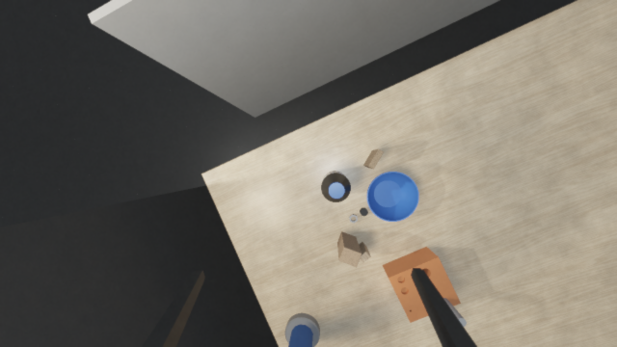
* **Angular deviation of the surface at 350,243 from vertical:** 0°
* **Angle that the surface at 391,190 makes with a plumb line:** 90°
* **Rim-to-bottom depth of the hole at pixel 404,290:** 8mm
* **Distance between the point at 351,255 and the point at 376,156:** 213mm
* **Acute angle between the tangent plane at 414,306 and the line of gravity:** 90°
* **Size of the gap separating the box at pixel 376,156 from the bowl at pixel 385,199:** 23mm
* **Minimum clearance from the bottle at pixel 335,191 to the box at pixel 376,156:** 52mm
